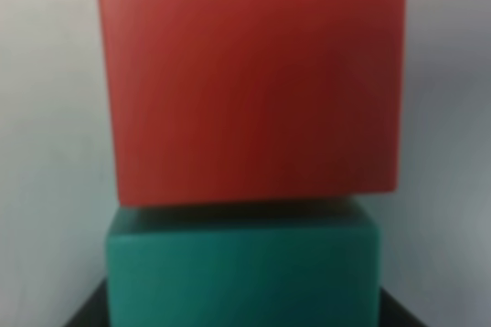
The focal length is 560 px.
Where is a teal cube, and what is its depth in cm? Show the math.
Location: (240, 298)
Opposite edges: (107, 286), (378, 286)
Size in pixels = 378 - 107 = 271 px
True size ~ 4.6 cm
Depth = focal length * true size / size in pixels = 560 * 4.6 / 271 = 9.5 cm
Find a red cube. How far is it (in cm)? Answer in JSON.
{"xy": [250, 65], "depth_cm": 8.7}
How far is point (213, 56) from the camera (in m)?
0.086
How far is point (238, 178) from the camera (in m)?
0.091
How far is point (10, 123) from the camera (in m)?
0.115
